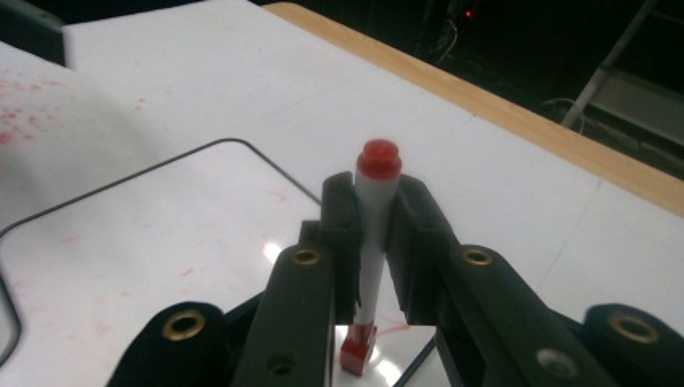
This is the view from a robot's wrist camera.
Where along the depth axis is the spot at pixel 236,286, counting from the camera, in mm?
184 millimeters
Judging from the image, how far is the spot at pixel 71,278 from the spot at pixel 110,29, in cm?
33.7 centimeters
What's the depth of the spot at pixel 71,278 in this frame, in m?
0.178 meters
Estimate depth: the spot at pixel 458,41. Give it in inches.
68.5 inches
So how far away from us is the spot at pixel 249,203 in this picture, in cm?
22.7 centimeters
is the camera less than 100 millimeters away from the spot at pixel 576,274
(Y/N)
N
